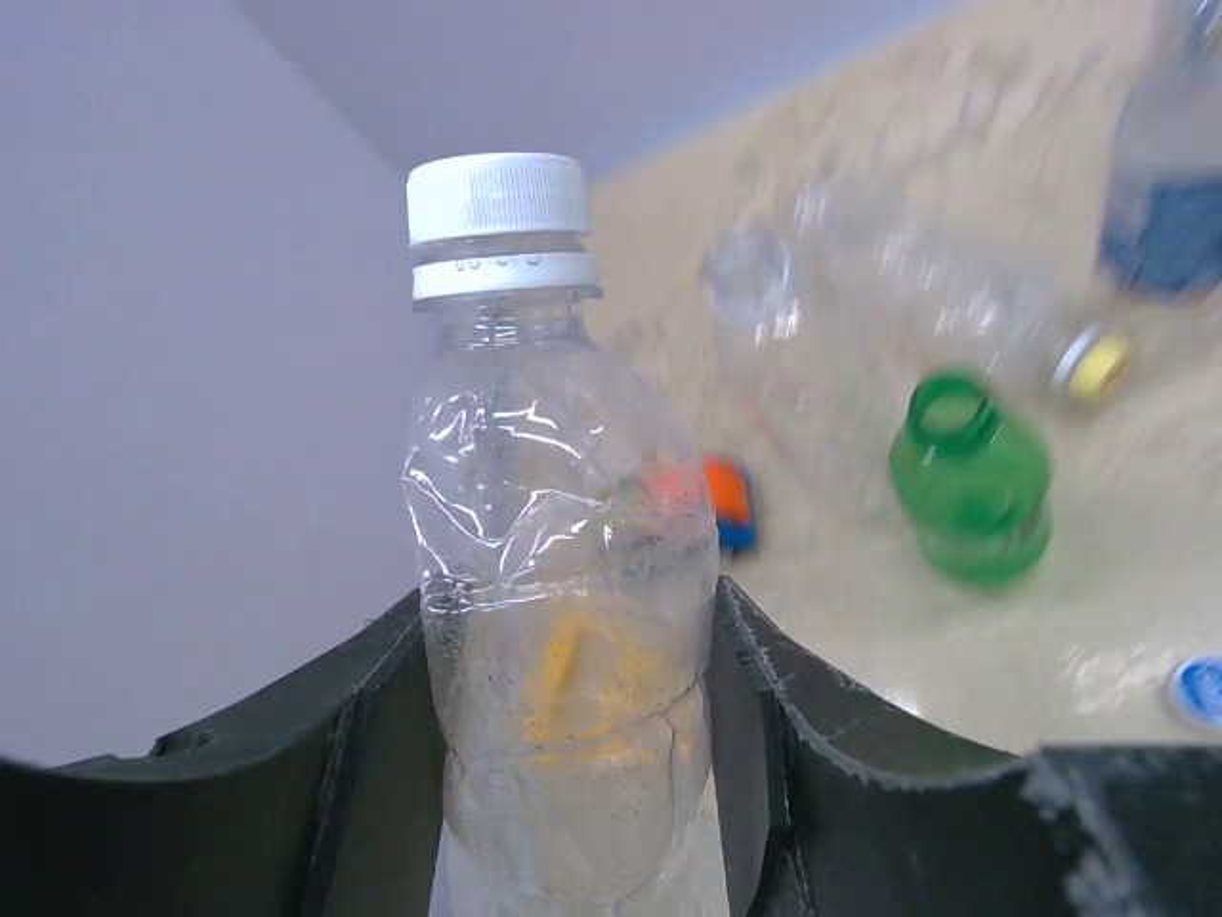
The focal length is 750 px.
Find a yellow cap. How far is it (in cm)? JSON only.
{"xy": [1100, 367], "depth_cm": 34.6}
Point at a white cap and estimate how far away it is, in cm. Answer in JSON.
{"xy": [485, 195], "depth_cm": 11.1}
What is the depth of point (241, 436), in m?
0.420
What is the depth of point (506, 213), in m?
0.111
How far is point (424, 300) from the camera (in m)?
0.118
